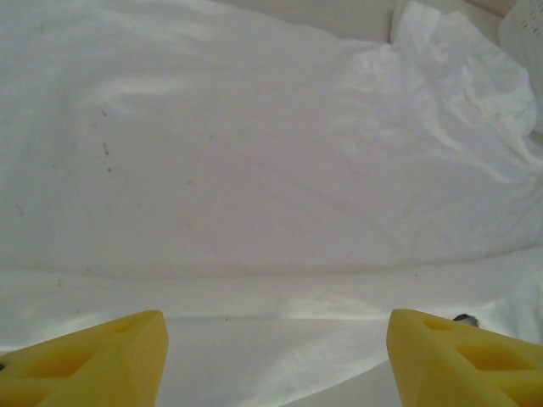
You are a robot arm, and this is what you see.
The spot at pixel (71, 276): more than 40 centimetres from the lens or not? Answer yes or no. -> No
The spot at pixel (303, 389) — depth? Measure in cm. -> Approximately 24.7 centimetres.
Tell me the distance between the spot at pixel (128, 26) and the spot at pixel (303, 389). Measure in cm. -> The distance is about 32.6 centimetres.
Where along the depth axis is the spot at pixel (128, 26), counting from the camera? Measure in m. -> 0.282 metres or so.
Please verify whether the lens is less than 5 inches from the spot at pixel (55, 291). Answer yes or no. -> No
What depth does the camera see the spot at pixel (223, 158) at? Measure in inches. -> Somewhere near 11.0 inches.
